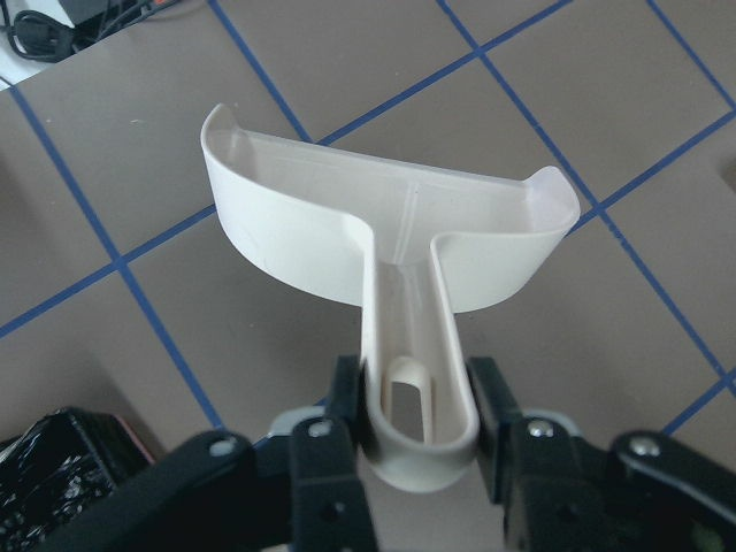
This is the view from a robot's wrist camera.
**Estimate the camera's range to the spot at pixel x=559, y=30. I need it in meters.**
0.635 m

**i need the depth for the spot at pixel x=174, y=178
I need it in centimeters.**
54.8 cm

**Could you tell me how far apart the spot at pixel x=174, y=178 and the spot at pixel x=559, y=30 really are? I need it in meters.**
0.477 m

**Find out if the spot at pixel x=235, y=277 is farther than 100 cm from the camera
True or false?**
false

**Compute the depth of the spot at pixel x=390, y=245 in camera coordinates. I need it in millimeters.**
250 mm

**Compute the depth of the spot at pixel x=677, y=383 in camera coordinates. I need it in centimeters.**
55.4 cm

